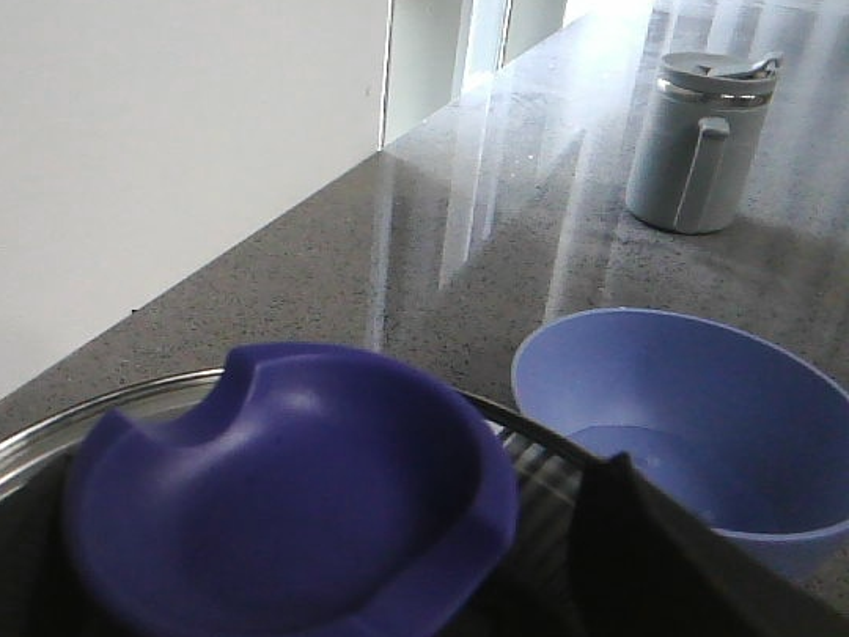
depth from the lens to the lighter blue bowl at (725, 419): 38.1 centimeters
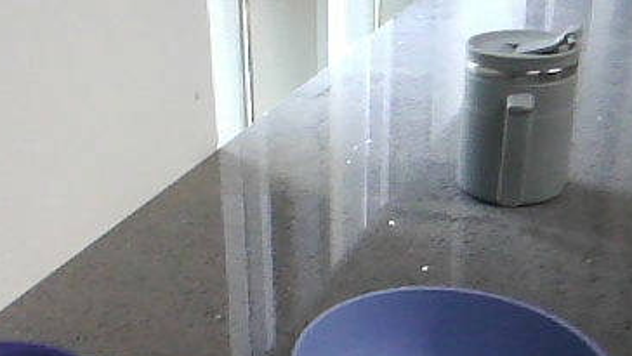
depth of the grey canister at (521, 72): 64.8 centimeters
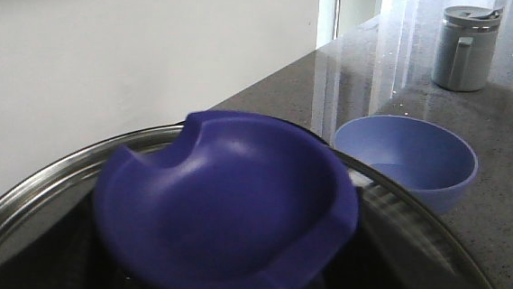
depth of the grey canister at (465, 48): 70.0 centimeters
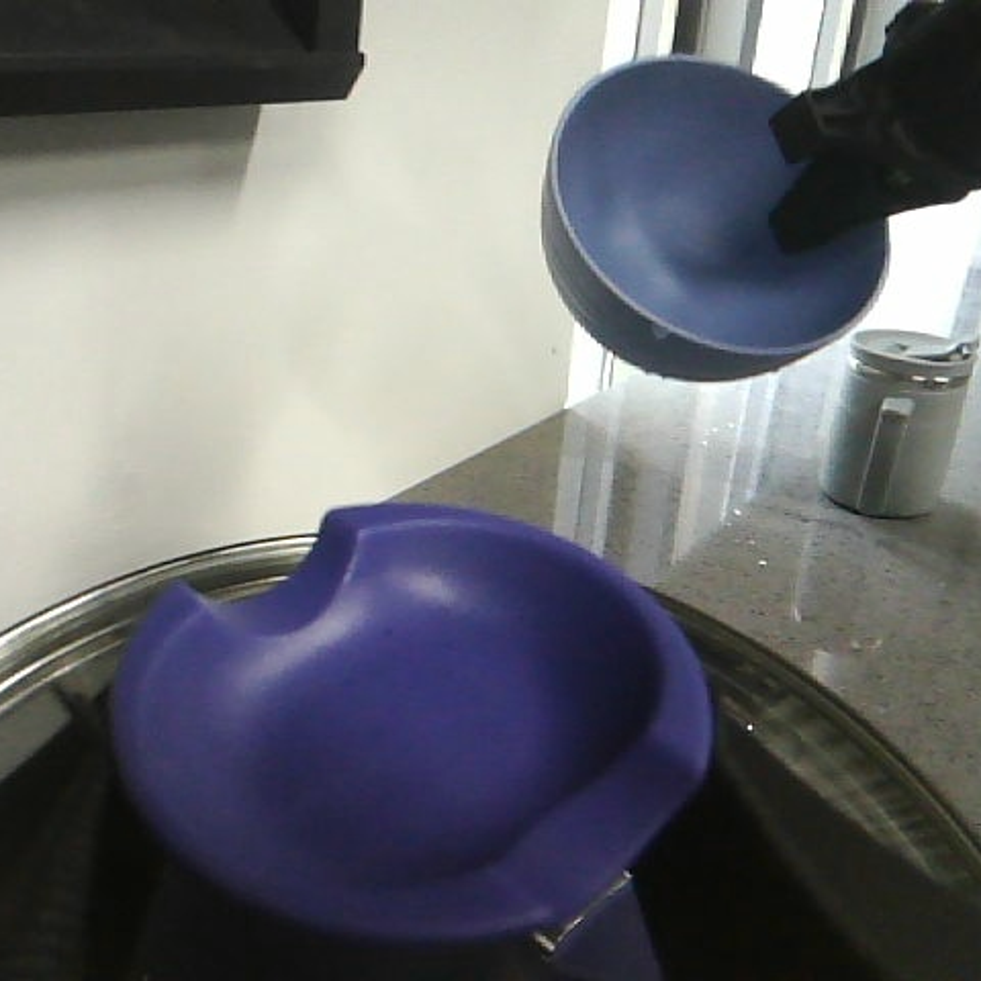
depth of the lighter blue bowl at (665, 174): 44.4 centimeters
